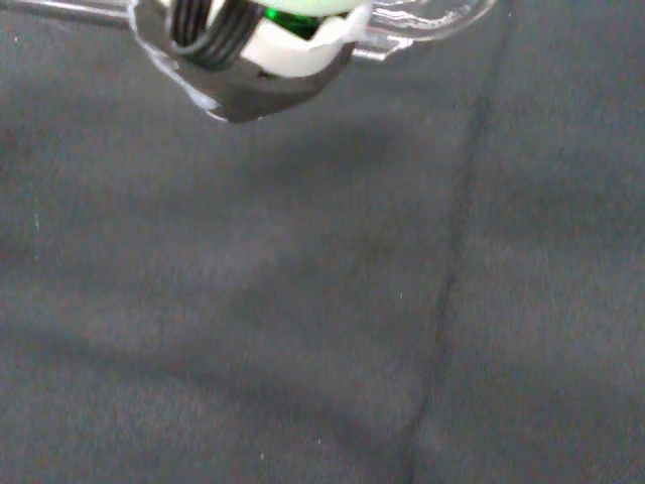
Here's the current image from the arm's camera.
Given point (231, 270) and point (567, 69), return the one closer to the camera. Point (231, 270).
Given point (473, 239) and point (209, 447), return the one closer to the camera. Point (209, 447).
Given point (343, 424) and point (36, 238), return the one closer to the camera. Point (343, 424).
